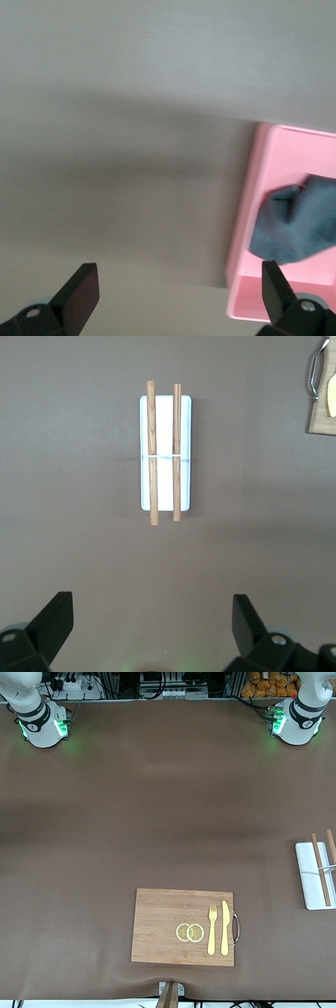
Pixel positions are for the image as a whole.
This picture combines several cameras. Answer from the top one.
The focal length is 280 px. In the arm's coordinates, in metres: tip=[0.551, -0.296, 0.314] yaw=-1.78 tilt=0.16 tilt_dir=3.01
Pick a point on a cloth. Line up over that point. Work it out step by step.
Cloth: at (306, 218)
Spot straight below the gripper: (188, 147)
Gap right in the image ≈ 0.201 m
Gap up in the image ≈ -0.122 m
Image right, in the arm's axes = (cos(yaw), sin(yaw)) = (cos(-1.78), sin(-1.78)) = (-0.208, -0.978)
Image up, in the arm's axes = (-sin(yaw), cos(yaw)) = (0.978, -0.208)
Move = gap right × image right + gap up × image up = 0.201 × (-0.208, -0.978) + (-0.122) × (0.978, -0.208) = (-0.161, -0.171) m
Target = tip + move = (0.551, -0.296) + (-0.161, -0.171) = (0.390, -0.467) m
Distance to move = √((-0.161)² + (-0.171)²) = 0.235 m
Lined up already (within 0.02 m)? 0.235 ≥ 0.02, so no
